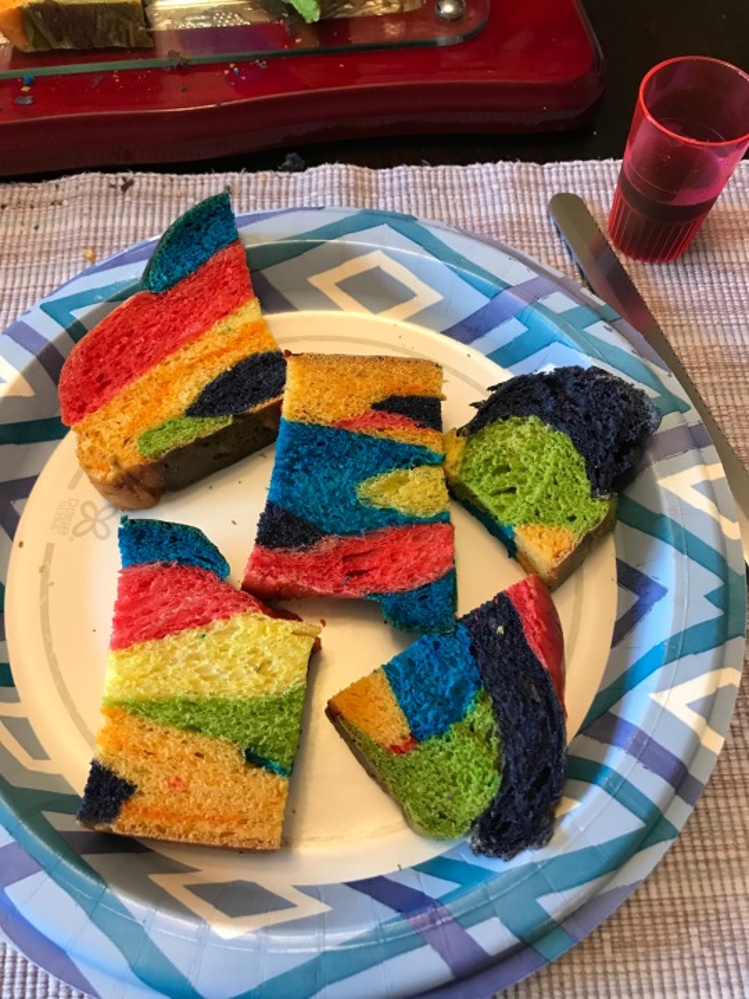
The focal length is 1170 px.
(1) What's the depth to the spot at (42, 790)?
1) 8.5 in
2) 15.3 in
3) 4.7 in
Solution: 2
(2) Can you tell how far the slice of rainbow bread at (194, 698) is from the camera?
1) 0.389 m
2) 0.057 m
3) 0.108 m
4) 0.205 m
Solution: 1
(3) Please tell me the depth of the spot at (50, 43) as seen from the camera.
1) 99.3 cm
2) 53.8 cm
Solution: 2
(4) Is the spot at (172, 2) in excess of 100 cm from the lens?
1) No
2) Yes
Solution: 1
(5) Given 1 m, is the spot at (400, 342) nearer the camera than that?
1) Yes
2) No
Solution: 1
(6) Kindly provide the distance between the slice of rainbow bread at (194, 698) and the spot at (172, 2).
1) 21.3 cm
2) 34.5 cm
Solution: 2
